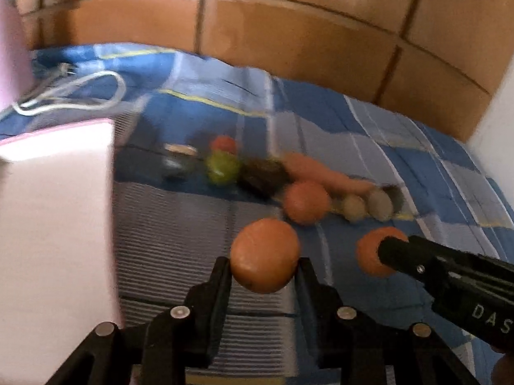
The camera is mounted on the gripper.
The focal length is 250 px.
Q: Suppose this photo were printed on window glass so it reads correctly from indoors. Seen from outdoors, is the carrot to the left or right of the green fruit seen at <223, 165>?
A: left
Q: Sweeping the carrot farther from the green fruit seen at <223, 165>: fingers go on which side of the carrot, right or left, in the camera view?
A: left
